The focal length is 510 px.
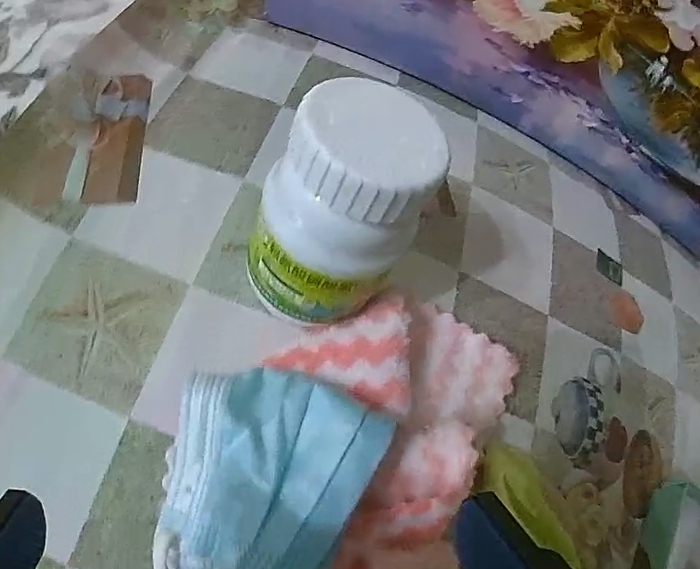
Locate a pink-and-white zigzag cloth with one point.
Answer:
[423, 423]

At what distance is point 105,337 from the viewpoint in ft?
0.64

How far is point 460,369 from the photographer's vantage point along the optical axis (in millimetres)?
239

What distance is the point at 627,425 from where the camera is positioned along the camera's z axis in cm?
26.6

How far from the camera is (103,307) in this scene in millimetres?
201

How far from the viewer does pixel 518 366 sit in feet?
0.78

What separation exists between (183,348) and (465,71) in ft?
0.89

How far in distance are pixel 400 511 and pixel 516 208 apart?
209 millimetres

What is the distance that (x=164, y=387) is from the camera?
19.5 cm

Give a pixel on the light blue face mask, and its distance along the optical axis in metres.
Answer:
(275, 480), 0.156 metres

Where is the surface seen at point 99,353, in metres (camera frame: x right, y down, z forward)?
(-0.104, 0.028, 0.191)

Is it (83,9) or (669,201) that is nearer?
(83,9)

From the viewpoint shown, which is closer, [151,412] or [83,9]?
[151,412]

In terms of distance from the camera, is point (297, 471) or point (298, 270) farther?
point (298, 270)

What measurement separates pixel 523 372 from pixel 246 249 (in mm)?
157

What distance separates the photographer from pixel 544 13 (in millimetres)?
291

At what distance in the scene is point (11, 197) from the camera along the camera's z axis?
0.20 m

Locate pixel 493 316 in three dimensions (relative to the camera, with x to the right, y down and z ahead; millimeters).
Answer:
(78, 16, 267)

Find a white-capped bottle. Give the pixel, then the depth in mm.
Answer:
[349,192], 148 mm

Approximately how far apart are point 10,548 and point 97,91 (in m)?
0.24
